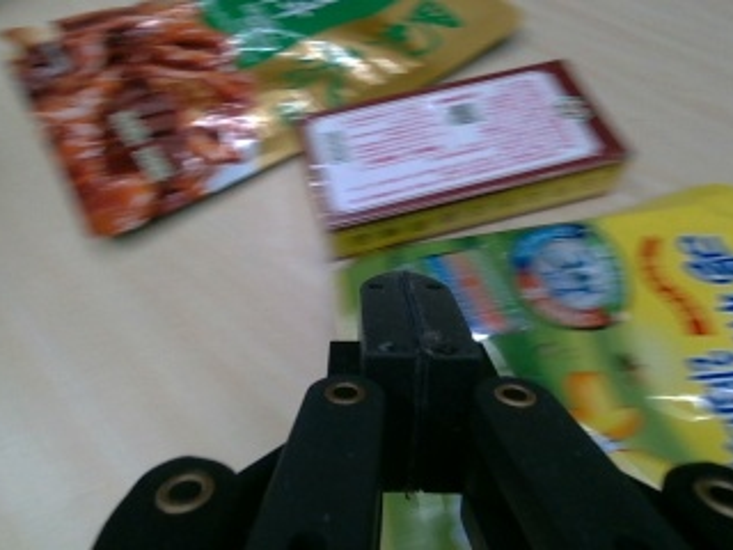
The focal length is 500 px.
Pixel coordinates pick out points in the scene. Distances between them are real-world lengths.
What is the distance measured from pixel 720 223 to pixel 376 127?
0.428 feet

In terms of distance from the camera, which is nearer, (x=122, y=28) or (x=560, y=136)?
(x=560, y=136)

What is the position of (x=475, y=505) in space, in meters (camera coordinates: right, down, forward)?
(0.016, 0.034, 0.073)

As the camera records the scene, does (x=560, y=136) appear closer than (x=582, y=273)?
No

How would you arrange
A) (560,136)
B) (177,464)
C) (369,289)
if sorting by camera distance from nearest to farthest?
(177,464)
(369,289)
(560,136)

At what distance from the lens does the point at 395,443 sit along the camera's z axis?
0.258 ft

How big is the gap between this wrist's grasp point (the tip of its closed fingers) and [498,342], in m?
0.066

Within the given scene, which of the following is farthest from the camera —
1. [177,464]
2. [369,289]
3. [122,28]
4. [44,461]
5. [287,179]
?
[122,28]

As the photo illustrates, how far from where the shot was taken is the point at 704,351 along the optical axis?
0.519ft

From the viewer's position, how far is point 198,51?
24.5 centimetres

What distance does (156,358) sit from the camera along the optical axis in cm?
17.9

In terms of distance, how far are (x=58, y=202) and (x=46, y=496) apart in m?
0.124

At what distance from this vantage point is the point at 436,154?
19.1cm

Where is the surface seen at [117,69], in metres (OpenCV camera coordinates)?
(-0.122, -0.101, 0.239)

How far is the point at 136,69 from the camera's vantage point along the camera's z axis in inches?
9.39

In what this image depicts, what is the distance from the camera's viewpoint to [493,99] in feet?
0.671

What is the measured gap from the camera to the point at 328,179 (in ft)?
0.615

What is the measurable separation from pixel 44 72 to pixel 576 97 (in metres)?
0.254

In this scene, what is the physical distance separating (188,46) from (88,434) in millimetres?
188

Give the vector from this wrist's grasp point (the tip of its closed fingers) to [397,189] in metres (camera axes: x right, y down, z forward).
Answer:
(0.006, -0.040, 0.072)

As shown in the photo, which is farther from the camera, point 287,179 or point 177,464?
point 287,179

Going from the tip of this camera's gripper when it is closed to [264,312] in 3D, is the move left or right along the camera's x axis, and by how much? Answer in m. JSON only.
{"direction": "left", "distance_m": 0.044}

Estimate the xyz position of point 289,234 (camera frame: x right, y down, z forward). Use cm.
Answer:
(-3.2, -1.6, 20.3)

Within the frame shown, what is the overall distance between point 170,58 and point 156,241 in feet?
0.333

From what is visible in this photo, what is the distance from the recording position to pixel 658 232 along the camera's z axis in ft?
0.594

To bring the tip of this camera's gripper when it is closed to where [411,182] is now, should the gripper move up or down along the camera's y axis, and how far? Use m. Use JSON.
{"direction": "up", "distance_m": 0.043}

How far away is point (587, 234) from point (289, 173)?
0.123m
